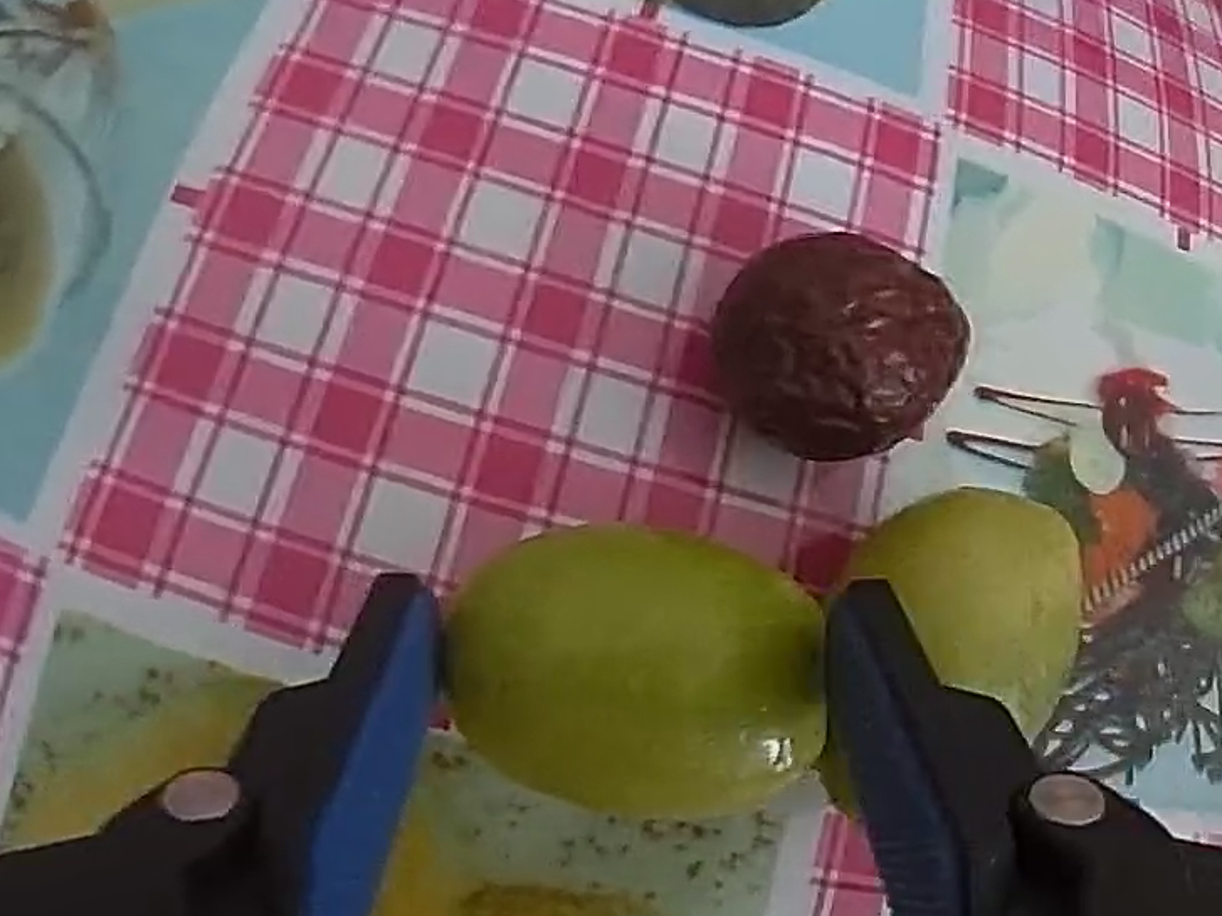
Q1. Rotate this image 180 degrees: would the dark wrinkled fruit located at (842, 340) then appear lower than the green fruit located at (636, 671)?
A1. yes

Q2. Which side of the green fruit located at (636, 671) is the inner side, facing the dark wrinkled fruit located at (842, 340), in the image, left or right?
A2. right

Q3. If this photo were turned upside down, would the dark wrinkled fruit located at (842, 340) show up to the right or left of the green fruit located at (636, 671)?
A3. left

